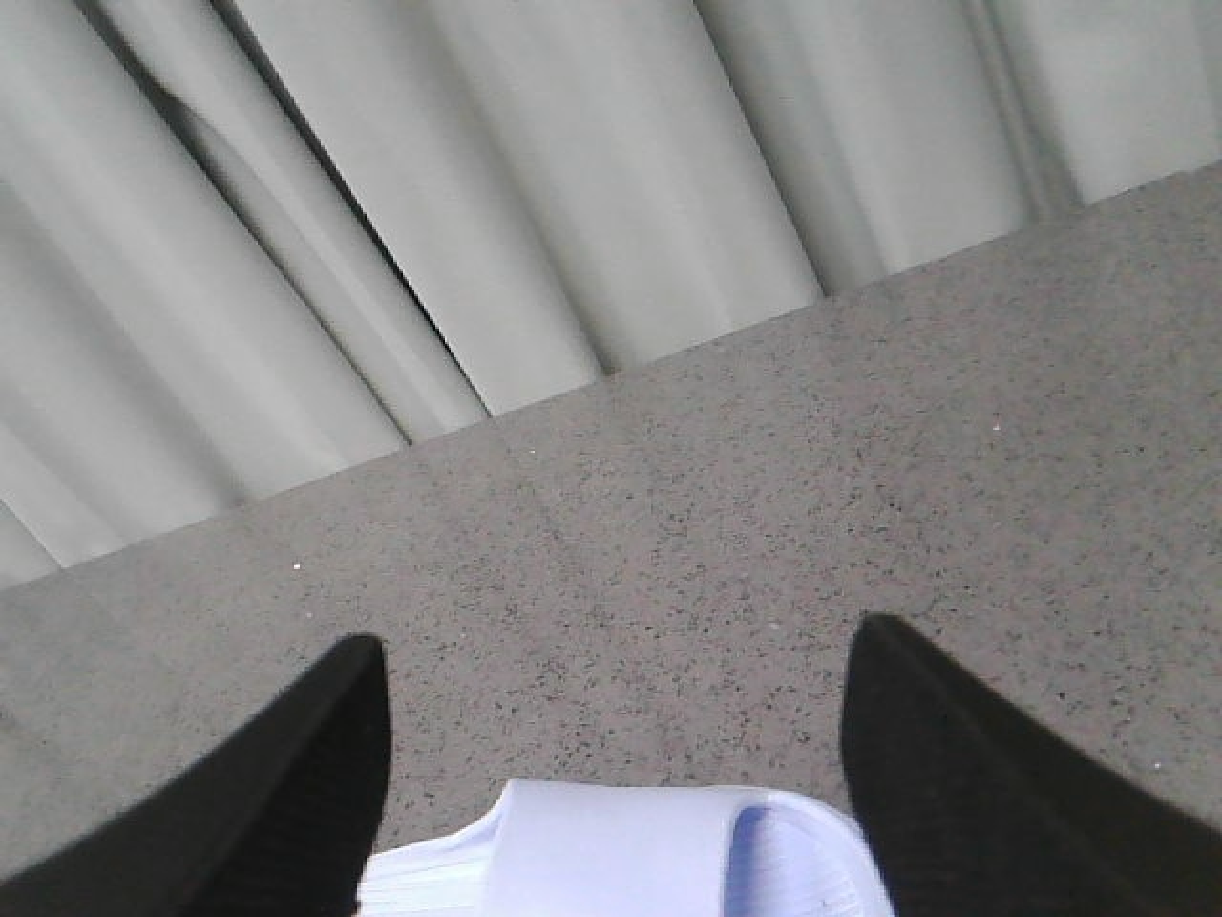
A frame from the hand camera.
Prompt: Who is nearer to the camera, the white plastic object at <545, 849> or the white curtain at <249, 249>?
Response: The white plastic object is in front.

